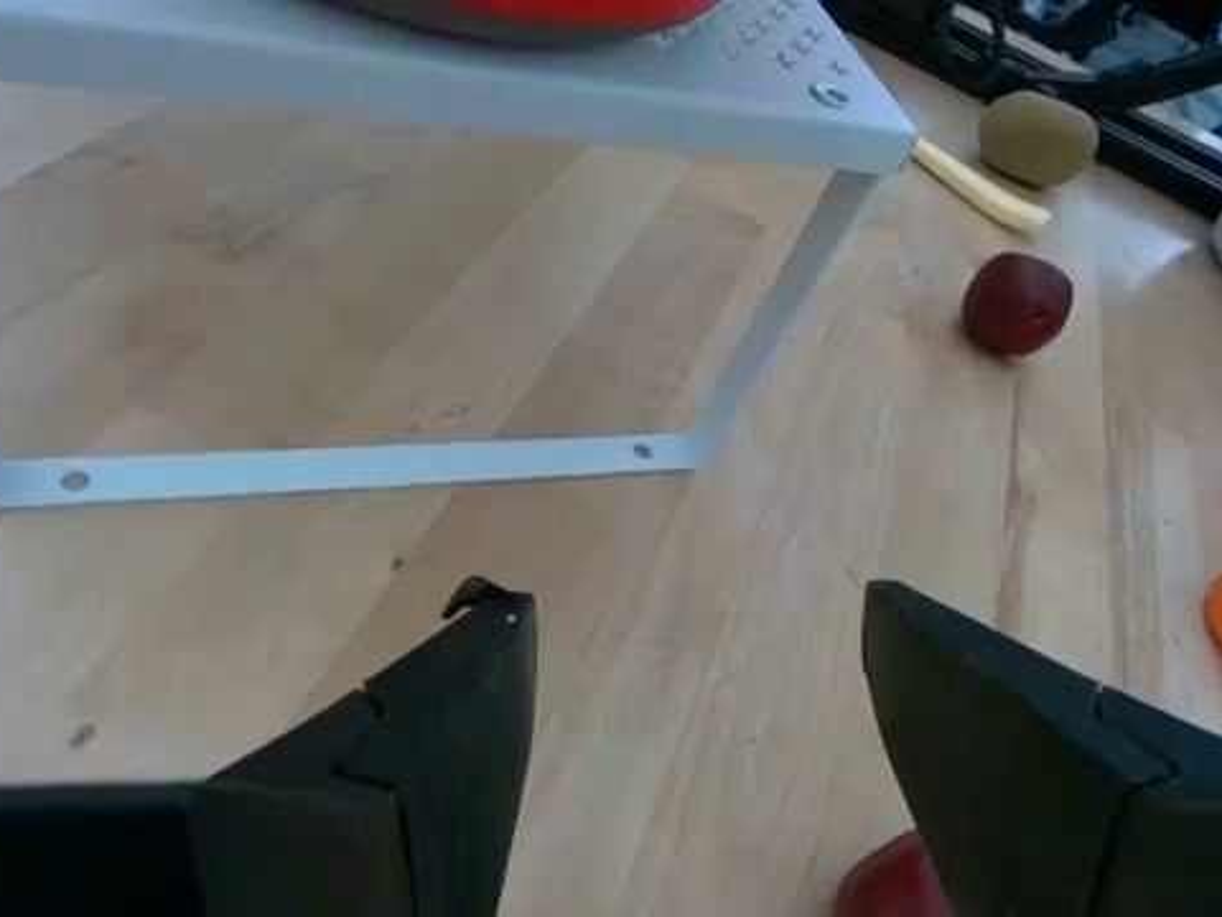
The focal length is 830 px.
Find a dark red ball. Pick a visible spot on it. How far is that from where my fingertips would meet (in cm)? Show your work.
Where the fingertips would meet: at (696, 610), depth ≈ 11.0 cm
Dark red ball: at (1017, 294), depth ≈ 37.2 cm
Forward = object depth - fingertip depth = 37.2 - 11.0 = 26.2 cm
Right of the fingertips ≈ 17.0 cm
Down from the fingertips ≈ -9.7 cm
Total distance = √(forward² + right² + down²) = √(26.2² + 17.0² + (-9.7)²) = 32.7 cm
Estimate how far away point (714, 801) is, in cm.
22.1
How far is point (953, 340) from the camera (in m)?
0.391
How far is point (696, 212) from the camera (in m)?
0.388
